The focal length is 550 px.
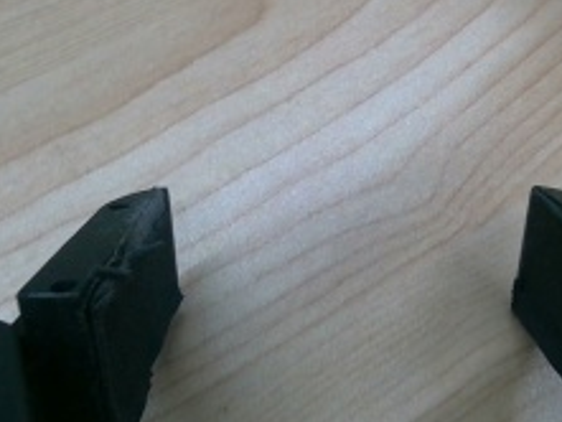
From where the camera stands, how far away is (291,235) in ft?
0.369

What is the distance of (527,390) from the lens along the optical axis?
0.096m

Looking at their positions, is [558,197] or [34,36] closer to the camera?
[558,197]

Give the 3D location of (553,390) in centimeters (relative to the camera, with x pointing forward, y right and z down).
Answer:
(9.6, 5.0, 3.3)

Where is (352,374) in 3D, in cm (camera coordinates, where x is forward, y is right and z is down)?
(9.9, 1.3, 3.0)

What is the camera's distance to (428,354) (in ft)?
0.328

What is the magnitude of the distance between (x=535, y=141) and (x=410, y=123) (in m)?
0.028

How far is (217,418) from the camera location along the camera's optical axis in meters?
0.096

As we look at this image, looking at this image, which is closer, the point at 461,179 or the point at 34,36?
the point at 461,179

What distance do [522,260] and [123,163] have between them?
8.3 centimetres

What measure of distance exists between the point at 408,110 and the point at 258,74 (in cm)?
3.6

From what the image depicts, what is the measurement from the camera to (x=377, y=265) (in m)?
0.109

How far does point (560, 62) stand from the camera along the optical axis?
0.433 ft

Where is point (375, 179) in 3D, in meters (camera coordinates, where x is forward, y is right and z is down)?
(0.118, 0.020, -0.007)

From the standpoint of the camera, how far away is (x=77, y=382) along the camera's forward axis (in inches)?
2.67

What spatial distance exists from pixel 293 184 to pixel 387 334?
0.122ft

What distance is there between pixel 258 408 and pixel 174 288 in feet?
0.087

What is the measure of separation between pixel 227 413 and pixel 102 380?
3.4cm

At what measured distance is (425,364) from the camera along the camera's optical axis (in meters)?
0.099

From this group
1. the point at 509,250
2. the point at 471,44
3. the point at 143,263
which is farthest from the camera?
the point at 471,44

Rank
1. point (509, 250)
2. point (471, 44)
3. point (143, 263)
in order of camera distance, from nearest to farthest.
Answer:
1. point (143, 263)
2. point (509, 250)
3. point (471, 44)

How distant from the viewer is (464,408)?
95 millimetres

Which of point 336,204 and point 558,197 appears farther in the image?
point 336,204
